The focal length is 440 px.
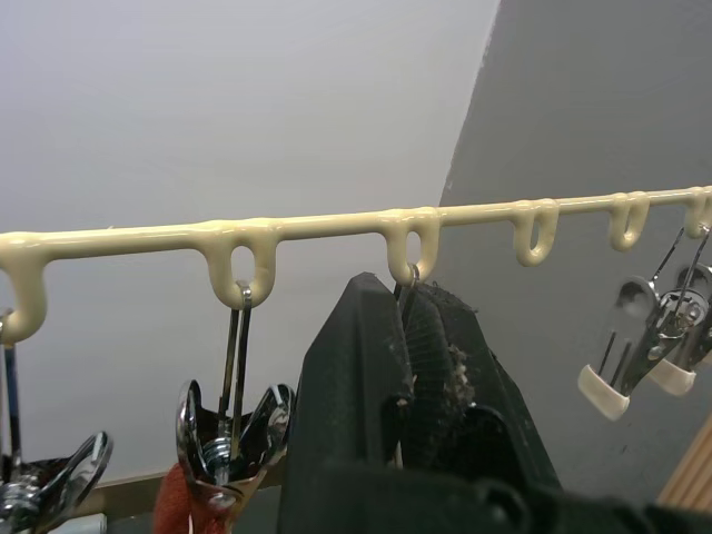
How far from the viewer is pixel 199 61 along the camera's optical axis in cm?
58.0

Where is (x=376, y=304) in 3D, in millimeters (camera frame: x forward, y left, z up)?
(79, -4, -7)

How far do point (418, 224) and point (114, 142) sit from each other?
1.985 ft

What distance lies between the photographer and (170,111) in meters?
0.59

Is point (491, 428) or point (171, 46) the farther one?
point (171, 46)

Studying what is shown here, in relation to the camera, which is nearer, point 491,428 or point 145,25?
point 491,428

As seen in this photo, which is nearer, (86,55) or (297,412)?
(297,412)

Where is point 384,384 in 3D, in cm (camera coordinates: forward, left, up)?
(6.4, -0.4, -1.7)

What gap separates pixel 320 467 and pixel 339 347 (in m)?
0.02

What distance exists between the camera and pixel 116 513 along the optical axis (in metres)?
0.80

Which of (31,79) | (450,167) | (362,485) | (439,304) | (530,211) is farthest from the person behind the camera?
(450,167)

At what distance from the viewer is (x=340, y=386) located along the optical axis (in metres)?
0.06

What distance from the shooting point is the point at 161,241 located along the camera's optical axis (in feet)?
0.30

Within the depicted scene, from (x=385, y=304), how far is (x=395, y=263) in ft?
0.09

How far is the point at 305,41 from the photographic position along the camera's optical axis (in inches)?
24.40

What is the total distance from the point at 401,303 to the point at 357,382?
33 millimetres

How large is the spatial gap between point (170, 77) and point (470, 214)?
0.58m

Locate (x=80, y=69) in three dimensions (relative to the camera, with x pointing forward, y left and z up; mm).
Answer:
(537, 337, 245)

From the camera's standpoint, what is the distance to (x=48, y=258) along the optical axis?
87 mm

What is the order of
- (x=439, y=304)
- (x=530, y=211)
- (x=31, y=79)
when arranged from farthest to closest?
1. (x=31, y=79)
2. (x=530, y=211)
3. (x=439, y=304)

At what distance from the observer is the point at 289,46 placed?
61.4cm

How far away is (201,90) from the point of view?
597 millimetres

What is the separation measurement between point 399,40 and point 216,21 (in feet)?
0.91
